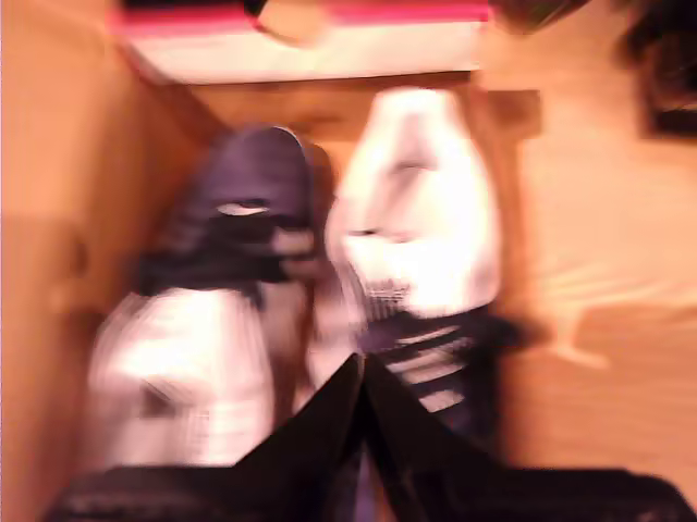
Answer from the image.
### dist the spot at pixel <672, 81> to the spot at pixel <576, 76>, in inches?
2.4 in

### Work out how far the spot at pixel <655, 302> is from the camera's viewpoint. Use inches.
It's about 12.0 in away.

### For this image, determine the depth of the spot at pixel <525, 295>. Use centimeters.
Looks like 31.4 cm.

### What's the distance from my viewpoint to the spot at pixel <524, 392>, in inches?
Roughly 11.5 in.

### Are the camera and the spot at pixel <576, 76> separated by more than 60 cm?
Nope.

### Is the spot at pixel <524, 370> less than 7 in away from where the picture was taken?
Nope.

